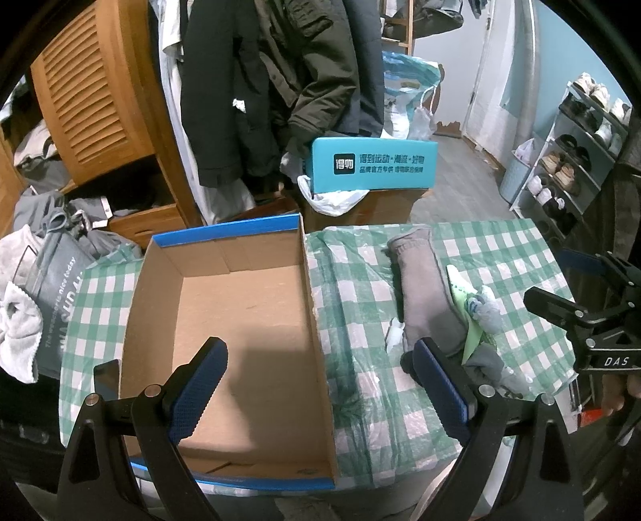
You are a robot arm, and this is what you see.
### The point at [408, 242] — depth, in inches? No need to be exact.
14

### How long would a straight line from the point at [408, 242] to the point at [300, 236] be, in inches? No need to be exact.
7

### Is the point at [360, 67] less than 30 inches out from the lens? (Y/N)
Y

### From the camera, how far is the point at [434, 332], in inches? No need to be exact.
12

